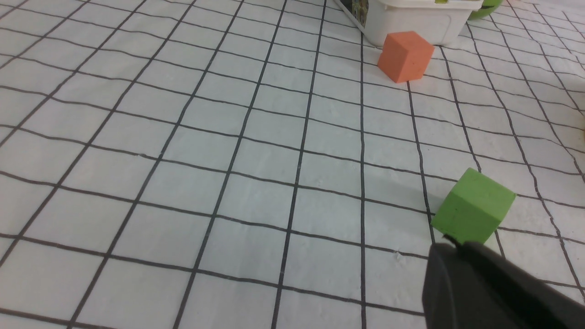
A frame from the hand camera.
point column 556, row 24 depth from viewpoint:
24.7 in
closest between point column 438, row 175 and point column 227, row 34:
point column 438, row 175
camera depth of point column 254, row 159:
11.9 in
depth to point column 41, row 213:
9.4 in
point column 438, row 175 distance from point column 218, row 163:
6.7 in
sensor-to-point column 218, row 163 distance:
11.6 in
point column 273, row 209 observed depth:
10.7 in
